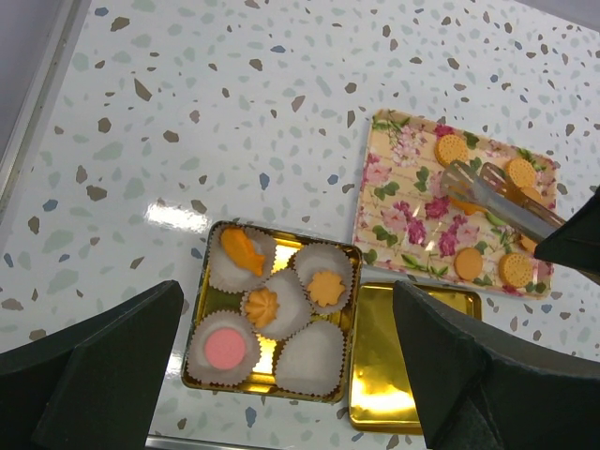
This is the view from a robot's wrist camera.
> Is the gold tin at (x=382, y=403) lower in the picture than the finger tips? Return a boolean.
True.
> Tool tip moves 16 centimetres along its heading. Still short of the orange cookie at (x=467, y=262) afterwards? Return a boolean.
True
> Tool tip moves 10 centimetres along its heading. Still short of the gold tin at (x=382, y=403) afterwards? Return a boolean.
False
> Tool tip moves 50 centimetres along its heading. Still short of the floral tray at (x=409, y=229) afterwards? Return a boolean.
False
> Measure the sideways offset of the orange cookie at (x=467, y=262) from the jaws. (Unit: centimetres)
Right 22.4 centimetres.
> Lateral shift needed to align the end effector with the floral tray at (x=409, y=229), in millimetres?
Right 145 millimetres.
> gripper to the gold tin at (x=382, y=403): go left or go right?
Right.
